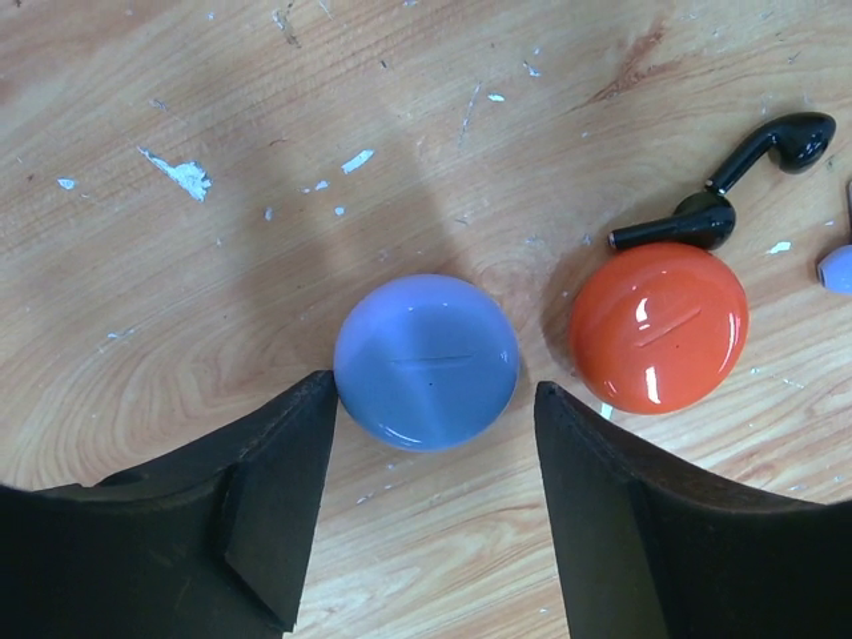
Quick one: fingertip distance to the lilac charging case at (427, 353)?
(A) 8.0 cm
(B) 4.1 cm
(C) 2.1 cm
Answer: C
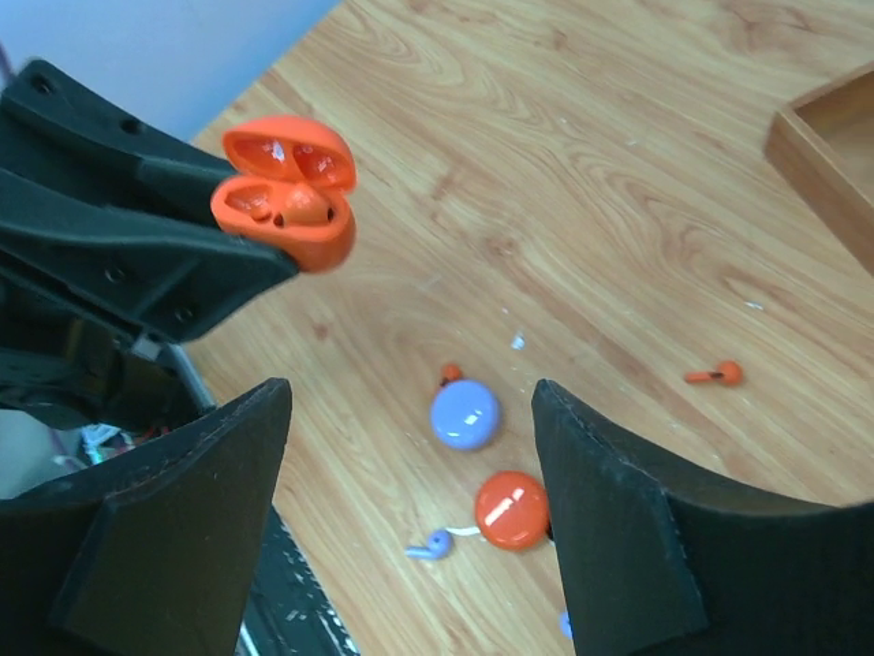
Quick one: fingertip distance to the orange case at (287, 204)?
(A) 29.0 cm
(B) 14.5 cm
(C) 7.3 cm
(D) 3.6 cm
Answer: C
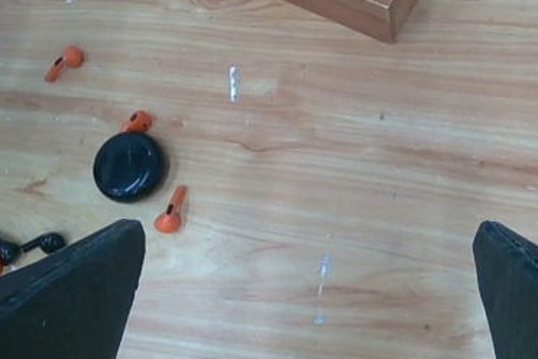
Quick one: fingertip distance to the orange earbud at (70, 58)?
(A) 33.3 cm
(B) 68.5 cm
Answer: A
